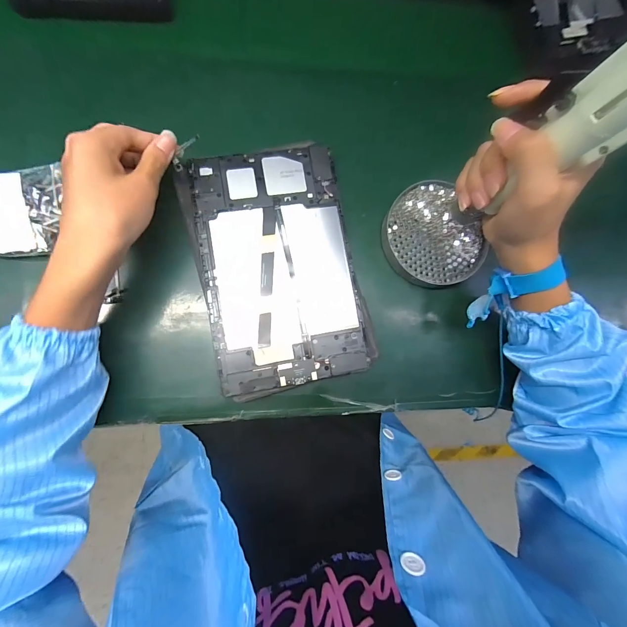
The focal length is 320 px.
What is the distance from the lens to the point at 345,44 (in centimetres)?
36.5

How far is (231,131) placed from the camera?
1.274ft

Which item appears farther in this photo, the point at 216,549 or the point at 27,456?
the point at 216,549

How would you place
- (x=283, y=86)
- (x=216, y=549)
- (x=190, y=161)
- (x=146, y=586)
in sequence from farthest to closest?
(x=283, y=86) > (x=190, y=161) > (x=216, y=549) > (x=146, y=586)

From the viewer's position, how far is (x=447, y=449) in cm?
113.5

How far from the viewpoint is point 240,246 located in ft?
1.040

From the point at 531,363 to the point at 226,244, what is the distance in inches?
12.20

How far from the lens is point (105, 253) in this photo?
0.757 feet

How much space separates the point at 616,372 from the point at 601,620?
0.581 ft

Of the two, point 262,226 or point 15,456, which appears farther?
point 262,226

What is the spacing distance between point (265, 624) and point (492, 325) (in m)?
0.323

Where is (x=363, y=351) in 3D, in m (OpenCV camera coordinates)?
(0.050, 0.038, 0.318)

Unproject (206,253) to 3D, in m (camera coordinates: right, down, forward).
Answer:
(-0.105, -0.059, 0.311)

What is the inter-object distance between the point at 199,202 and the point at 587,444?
0.420 m

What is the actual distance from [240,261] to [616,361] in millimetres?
348

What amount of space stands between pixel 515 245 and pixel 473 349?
0.442ft

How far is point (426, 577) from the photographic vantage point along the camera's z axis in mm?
253

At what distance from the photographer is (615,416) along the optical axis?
0.262 meters

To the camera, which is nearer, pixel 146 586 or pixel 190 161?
pixel 146 586

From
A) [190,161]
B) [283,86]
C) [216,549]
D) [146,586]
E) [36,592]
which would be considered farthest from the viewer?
[283,86]

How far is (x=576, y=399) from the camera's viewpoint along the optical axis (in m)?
0.287

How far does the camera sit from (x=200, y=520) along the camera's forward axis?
1.036 feet

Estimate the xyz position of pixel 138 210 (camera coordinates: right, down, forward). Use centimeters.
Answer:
(-13.6, -8.0, 24.6)
